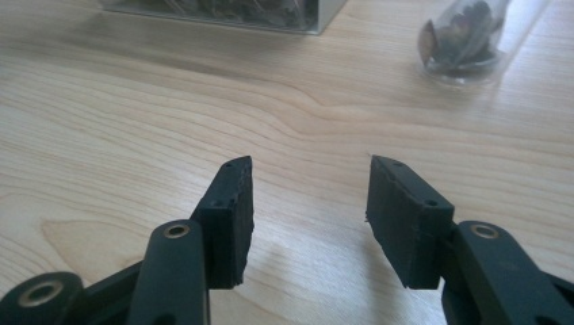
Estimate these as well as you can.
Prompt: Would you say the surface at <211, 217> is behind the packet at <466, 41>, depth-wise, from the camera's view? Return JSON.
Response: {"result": false}

